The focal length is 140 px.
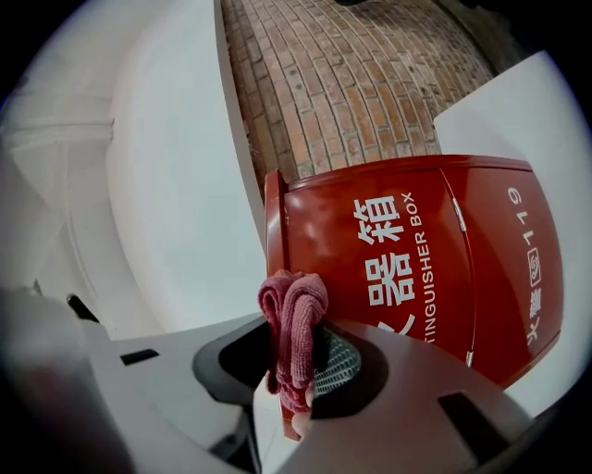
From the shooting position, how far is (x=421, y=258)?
0.102m

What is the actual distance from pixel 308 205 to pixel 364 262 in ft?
0.270

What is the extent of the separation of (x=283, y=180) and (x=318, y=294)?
0.453 ft

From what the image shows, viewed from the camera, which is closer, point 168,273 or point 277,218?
point 277,218

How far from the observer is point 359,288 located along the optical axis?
116 mm

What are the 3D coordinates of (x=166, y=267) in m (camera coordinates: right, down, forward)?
(-0.740, 0.141, 0.638)

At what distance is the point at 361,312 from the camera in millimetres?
111

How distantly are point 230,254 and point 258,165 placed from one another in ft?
1.159

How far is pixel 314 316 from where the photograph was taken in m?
0.085

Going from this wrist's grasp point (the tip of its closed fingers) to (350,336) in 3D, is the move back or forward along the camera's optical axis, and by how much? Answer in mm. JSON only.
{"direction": "back", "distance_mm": 46}

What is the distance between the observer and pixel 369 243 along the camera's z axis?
0.121 meters

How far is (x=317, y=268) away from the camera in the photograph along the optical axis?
0.132 meters

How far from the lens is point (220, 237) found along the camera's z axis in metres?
0.463

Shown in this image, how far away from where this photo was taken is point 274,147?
0.458 m

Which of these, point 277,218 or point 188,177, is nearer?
point 277,218

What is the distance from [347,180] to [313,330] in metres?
0.146

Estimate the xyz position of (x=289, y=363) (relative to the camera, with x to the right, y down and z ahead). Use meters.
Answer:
(-0.002, 0.083, 0.078)

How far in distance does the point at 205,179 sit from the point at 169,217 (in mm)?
298

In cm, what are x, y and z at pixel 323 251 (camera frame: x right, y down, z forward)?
(2.9, 0.8, 13.4)

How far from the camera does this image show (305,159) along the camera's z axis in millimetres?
449

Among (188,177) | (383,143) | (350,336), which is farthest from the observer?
(188,177)

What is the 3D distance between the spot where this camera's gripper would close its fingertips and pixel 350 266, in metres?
0.069

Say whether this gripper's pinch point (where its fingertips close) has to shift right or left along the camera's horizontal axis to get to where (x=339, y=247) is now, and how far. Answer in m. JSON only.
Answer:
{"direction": "right", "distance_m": 0.051}

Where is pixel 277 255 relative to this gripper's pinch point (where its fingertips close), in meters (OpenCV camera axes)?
(-0.010, -0.039, 0.035)

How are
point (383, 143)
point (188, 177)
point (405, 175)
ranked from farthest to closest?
point (188, 177) → point (383, 143) → point (405, 175)

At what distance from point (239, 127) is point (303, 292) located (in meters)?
0.549

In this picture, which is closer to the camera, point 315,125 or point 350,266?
point 350,266
